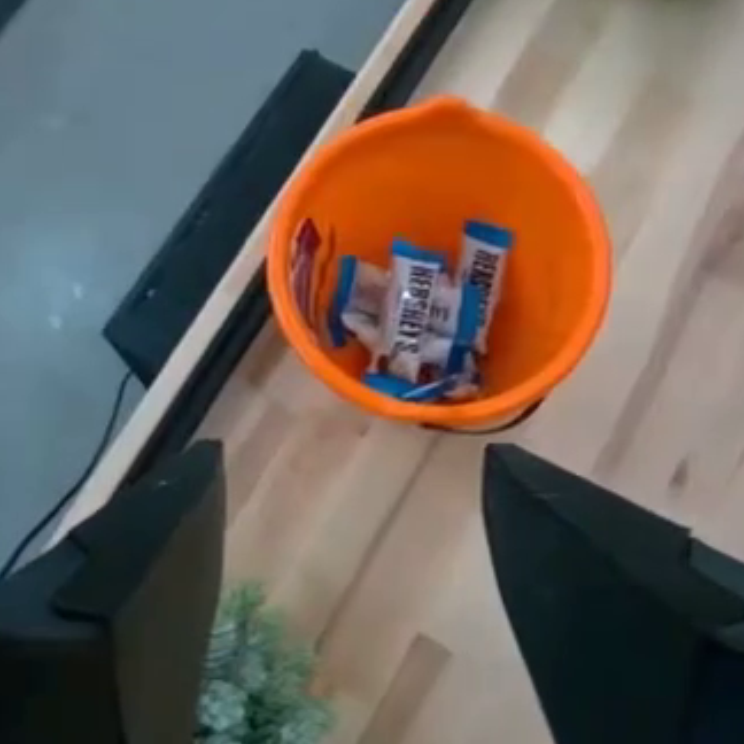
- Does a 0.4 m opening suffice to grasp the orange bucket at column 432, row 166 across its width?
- yes
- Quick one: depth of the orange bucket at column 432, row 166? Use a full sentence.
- The orange bucket at column 432, row 166 lies at roughly 424 mm from the camera.
